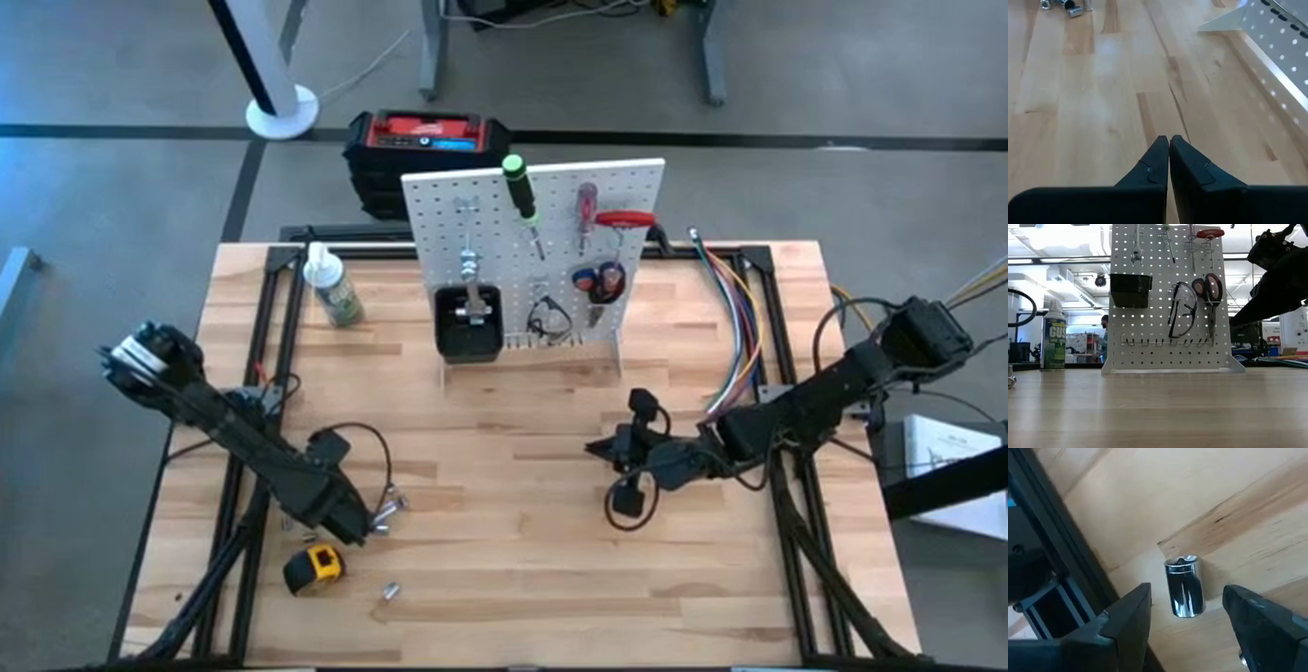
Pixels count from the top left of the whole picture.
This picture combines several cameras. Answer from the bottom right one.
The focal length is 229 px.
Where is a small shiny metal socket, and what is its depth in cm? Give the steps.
Pixel: (1185, 587)
Edge pixels: (1180, 556), (1189, 617)
Apparent size = sqrt((1189 - 1180)^2 + (617 - 556)^2) = 62 px
Actual size ≈ 2.8 cm
Distance = focal length * actual size / apparent size = 229 * 2.8 / 62 = 10.3 cm
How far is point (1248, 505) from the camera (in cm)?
8.9
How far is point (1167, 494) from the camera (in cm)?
10.4
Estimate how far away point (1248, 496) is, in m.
0.088
